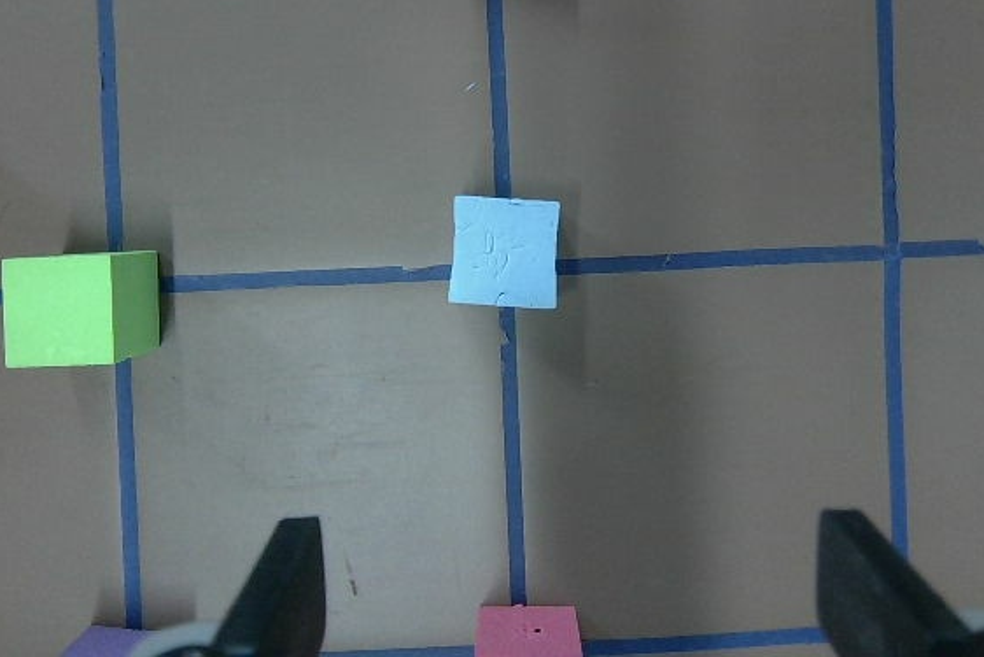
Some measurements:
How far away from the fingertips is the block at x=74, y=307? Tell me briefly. The block at x=74, y=307 sits 37.0 cm from the gripper's fingertips.
